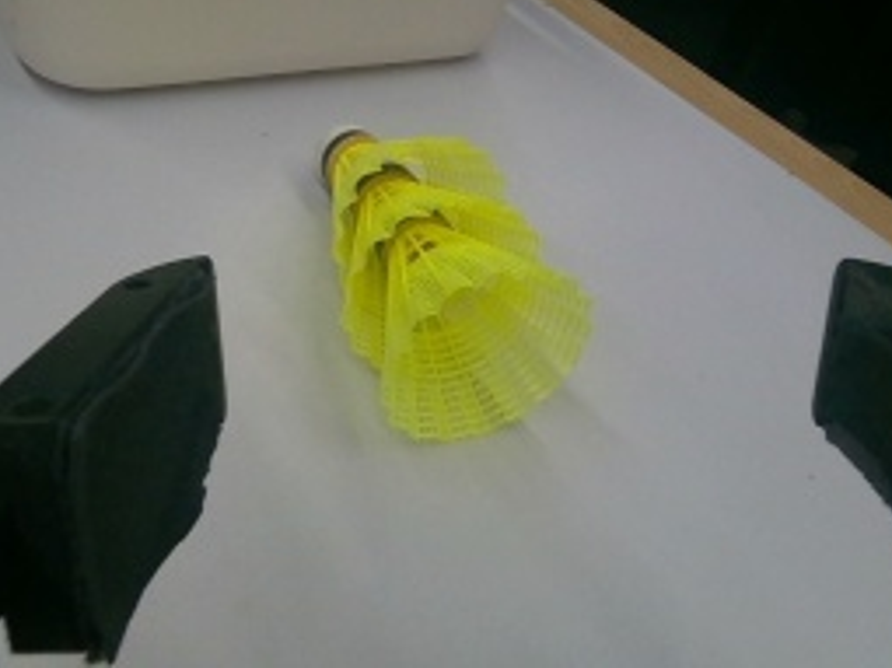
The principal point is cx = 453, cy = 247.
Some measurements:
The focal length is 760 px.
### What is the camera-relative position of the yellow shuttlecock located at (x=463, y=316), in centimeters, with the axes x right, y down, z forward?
(0.3, 2.2, 24.7)

